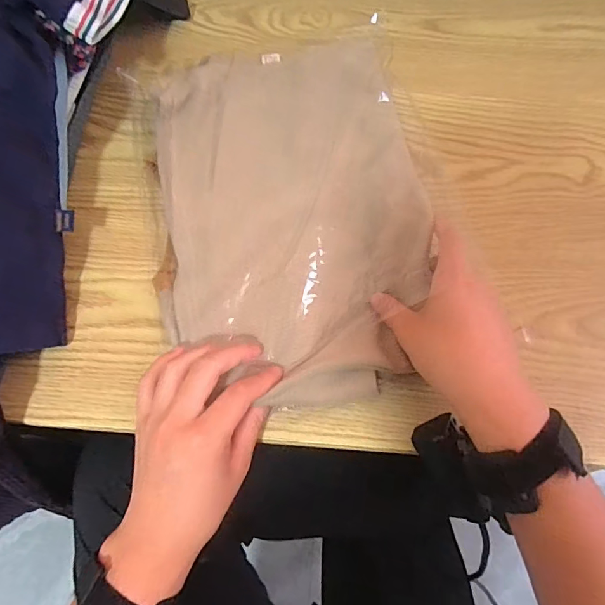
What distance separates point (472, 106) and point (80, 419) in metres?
0.473

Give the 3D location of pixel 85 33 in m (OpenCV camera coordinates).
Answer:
(-0.186, -0.232, 0.382)

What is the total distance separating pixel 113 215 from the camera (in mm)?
423

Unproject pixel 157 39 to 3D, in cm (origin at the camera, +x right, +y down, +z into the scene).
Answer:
(-16.8, -30.5, 51.5)

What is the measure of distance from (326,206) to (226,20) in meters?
0.317

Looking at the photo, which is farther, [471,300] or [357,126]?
[357,126]

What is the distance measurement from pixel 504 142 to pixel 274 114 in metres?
0.230

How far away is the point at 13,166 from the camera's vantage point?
357mm

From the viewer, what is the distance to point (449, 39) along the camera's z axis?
50.5 cm

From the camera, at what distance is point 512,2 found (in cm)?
53.2

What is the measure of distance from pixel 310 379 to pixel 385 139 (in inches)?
9.21

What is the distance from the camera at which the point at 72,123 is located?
44.8 cm

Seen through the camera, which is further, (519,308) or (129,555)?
(519,308)

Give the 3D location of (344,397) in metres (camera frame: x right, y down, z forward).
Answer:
(0.031, 0.071, 0.329)

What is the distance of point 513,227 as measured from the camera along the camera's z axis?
0.404 m

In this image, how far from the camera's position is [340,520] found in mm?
493

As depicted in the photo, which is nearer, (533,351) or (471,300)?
(471,300)

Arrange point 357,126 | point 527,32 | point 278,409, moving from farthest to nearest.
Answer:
1. point 527,32
2. point 357,126
3. point 278,409

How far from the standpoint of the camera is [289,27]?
524 mm

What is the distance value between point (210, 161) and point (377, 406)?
0.853 ft

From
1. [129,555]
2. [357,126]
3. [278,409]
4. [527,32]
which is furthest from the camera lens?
[527,32]

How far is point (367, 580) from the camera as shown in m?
0.465

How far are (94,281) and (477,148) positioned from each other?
1.262 feet
